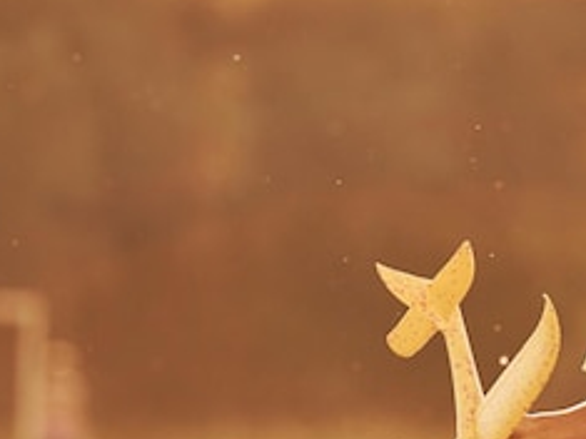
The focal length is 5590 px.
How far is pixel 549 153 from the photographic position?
78697 mm

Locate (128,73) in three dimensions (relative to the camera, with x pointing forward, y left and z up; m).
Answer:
(79.09, 2.32, 2.06)

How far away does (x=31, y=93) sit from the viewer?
75.2 meters

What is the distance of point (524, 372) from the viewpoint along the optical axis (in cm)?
1158

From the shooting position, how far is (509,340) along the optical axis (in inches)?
3110

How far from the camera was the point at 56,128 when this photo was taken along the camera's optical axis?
251ft

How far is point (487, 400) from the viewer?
11.6 m

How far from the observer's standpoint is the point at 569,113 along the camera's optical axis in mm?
78571

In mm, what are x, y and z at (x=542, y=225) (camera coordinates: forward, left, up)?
(77936, -3477, -86)

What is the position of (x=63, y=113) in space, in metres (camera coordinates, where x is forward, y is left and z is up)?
(76.73, 3.14, 1.45)

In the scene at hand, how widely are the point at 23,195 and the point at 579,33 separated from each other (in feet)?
26.8

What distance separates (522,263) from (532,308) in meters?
0.98

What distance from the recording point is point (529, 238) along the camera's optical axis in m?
77.8

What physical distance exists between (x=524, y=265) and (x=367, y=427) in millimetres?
3474

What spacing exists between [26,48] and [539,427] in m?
64.4

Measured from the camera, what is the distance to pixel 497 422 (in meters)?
11.5
